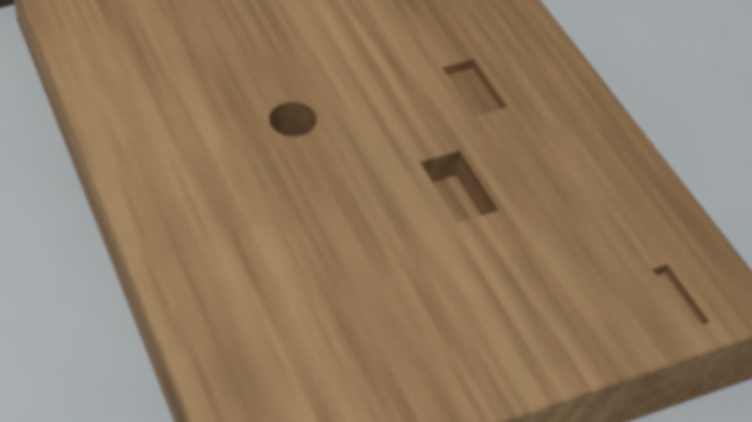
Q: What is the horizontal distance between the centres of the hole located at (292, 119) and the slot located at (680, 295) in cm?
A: 10.4 centimeters
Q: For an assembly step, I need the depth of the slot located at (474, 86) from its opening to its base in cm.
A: 0.3 centimeters
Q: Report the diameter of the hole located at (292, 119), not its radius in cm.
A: 1.2 centimeters
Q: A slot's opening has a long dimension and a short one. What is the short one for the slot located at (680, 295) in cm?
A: 0.4 centimeters
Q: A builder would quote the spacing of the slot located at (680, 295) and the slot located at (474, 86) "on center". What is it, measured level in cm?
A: 7.9 centimeters
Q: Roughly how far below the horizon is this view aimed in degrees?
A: 50 deg
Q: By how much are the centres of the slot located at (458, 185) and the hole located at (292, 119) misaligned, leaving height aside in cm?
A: 4.6 centimeters
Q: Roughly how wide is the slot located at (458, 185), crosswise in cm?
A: 1.1 centimeters
